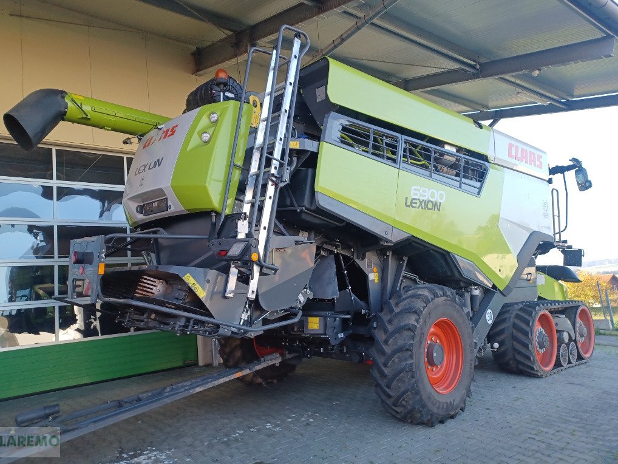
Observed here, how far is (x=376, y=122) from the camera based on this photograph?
4.94 meters

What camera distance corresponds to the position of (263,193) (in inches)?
166

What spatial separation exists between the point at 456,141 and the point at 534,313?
2502 millimetres

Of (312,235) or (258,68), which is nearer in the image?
(312,235)

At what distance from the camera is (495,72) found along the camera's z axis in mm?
8715

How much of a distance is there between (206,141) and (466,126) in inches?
119

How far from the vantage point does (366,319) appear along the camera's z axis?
535 centimetres

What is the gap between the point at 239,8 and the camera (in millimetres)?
7081

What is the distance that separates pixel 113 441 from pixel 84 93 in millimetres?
4519

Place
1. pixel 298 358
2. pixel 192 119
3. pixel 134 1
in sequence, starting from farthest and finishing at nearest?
1. pixel 134 1
2. pixel 298 358
3. pixel 192 119

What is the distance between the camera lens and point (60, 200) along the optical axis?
6.97 metres

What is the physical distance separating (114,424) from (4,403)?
1.99 m

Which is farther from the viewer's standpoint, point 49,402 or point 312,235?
point 49,402

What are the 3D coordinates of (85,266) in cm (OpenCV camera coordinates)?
(-181, 28, 423)

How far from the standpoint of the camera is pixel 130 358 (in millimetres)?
7255

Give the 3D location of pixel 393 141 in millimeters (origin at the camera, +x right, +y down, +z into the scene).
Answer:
(803, -854, 4971)

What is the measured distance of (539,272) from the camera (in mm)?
7600

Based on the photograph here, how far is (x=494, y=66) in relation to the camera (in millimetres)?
8723

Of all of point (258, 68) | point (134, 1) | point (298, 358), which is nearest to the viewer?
point (298, 358)

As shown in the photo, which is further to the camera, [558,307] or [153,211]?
[558,307]

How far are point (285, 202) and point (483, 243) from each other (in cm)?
250

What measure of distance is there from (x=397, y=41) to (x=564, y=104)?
4.24 meters

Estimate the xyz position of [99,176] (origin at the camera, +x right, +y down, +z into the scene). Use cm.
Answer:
(-292, -78, 730)
